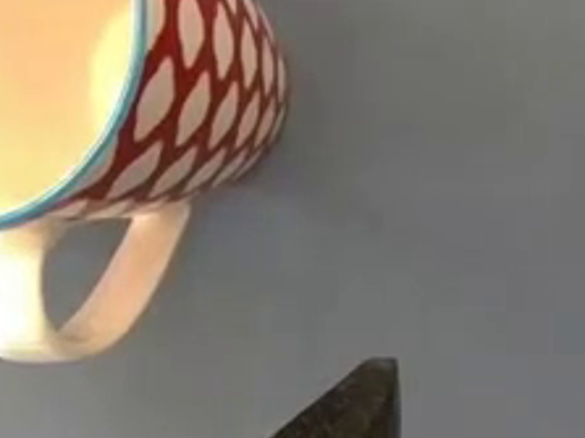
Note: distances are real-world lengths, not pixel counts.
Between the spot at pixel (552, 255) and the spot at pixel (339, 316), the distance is 6.4 cm.
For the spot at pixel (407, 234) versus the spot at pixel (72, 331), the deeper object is the spot at pixel (407, 234).
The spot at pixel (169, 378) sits 27.0 cm from the camera.
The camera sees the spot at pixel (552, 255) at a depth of 22.7 cm.
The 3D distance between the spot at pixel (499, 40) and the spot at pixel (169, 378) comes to 14.2 cm.
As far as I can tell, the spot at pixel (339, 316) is 24.9 cm from the camera.
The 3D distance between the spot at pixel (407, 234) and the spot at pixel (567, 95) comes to 5.9 cm.
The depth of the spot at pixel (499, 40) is 23.1 cm.
